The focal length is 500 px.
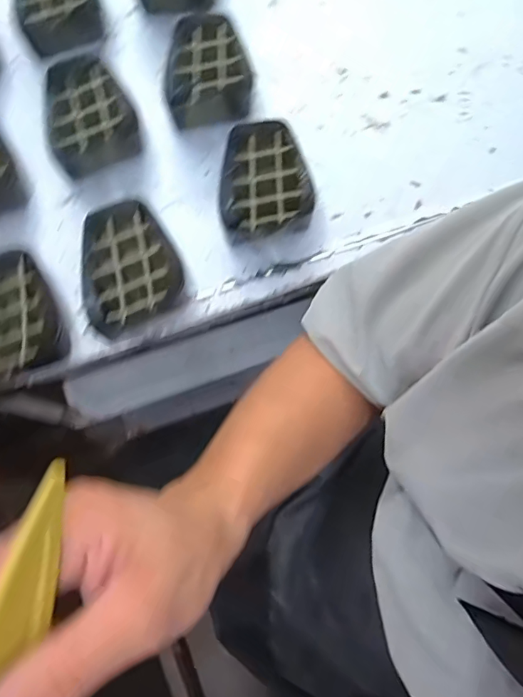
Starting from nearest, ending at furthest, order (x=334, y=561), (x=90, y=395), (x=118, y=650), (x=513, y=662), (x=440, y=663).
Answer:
(x=118, y=650) < (x=513, y=662) < (x=440, y=663) < (x=334, y=561) < (x=90, y=395)

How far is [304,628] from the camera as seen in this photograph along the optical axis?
47.3 centimetres

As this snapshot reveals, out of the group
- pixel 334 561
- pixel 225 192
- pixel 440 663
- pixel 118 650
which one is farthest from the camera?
pixel 334 561

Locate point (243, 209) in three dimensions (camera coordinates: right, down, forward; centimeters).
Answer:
(-1.6, -12.0, 43.2)

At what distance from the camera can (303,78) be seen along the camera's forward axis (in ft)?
1.616

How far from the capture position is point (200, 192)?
1.523 ft

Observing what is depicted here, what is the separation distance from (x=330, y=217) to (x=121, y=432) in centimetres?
63.8

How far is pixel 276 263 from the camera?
0.448 metres

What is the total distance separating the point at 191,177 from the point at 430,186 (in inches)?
8.86

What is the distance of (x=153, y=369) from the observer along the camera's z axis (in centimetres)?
70.8

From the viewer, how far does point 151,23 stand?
502 millimetres

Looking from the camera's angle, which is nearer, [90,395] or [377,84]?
[377,84]

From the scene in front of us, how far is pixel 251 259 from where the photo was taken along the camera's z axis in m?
0.448

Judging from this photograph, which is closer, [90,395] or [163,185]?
[163,185]

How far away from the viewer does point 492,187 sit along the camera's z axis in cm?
46.8

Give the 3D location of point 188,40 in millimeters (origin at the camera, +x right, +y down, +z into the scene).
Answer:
(-70, -296, 481)

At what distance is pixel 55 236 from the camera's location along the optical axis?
1.479 feet

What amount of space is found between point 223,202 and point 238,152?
0.054m

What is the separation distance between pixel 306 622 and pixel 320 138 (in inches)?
18.14

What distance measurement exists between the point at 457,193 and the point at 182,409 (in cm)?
66.6

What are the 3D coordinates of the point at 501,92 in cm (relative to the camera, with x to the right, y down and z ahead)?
(23.8, -25.4, 49.6)

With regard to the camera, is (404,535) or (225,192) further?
(225,192)

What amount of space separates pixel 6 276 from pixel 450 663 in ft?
1.442
